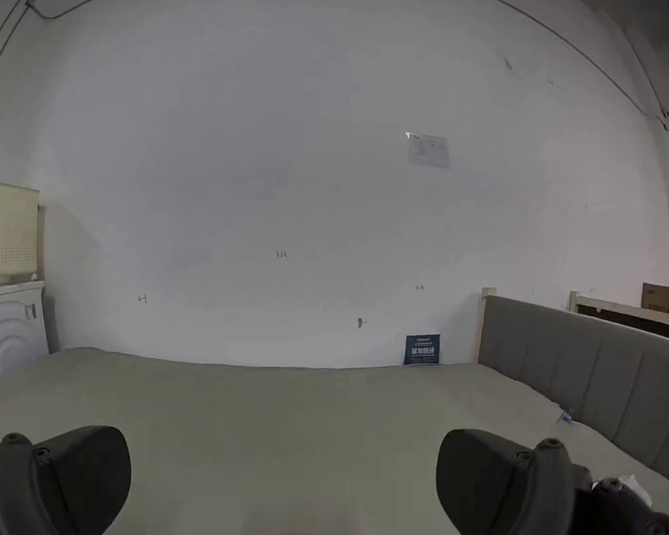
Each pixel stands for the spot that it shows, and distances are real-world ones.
[INFO] point <98, 150> to point <493, 366> straight line: 82.7 inches
[INFO] closer: point <487, 187> or point <493, 366>: point <493, 366>
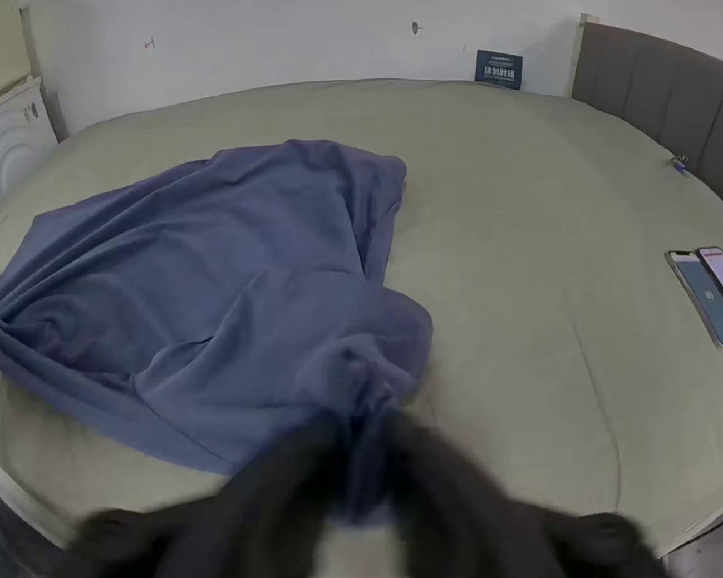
[INFO] point <626, 205> to point <224, 83> straight line: 47.9 inches
[INFO] closer: point <148, 241> or point <498, 220>: point <148, 241>
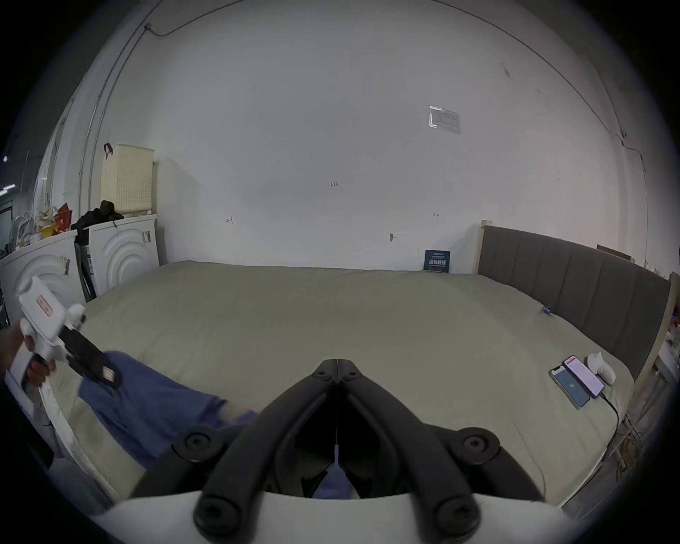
[INFO] point <440, 367> to point <338, 103> straight line: 51.4 inches
[INFO] closer: point <333, 294> or point <371, 175>: point <333, 294>
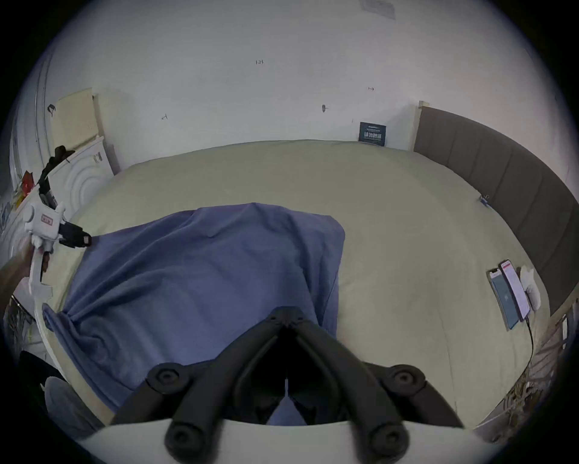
[INFO] point <360, 161> to point <245, 276> straight line: 22.3 inches
[INFO] closer: point <413, 233> or point <211, 287>: point <211, 287>
